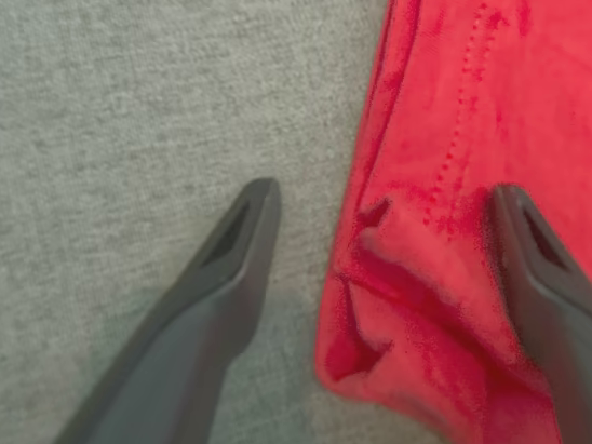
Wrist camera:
Can you tell me which is farther away, point (225, 331) or point (70, 57)?
[1] point (225, 331)
[2] point (70, 57)
=> 2
What depth would a depth sensor at the camera report for point (360, 292)?
[1] 19.7 centimetres
[2] 9.5 centimetres
[3] 4.6 centimetres
[4] 41.1 centimetres
=> 2
Tell me how far into the scene point (184, 44) sits, measured from the camera.
[1] 2.3 centimetres
[2] 10.2 centimetres
[3] 6.3 centimetres
[4] 3.8 centimetres
=> 2
